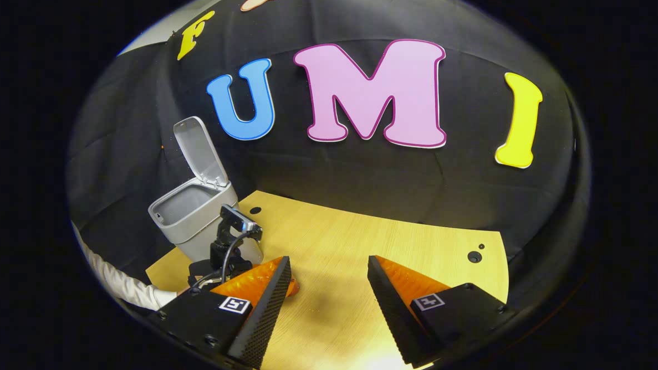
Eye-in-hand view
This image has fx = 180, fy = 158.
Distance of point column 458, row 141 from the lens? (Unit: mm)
That's 326 millimetres.

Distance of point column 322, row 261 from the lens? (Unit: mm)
That's 470 millimetres.

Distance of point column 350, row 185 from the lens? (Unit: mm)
That's 552 millimetres.

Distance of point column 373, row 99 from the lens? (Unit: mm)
That's 349 millimetres.

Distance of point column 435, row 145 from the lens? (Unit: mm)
That's 360 millimetres.

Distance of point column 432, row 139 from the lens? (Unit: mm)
That's 352 millimetres.

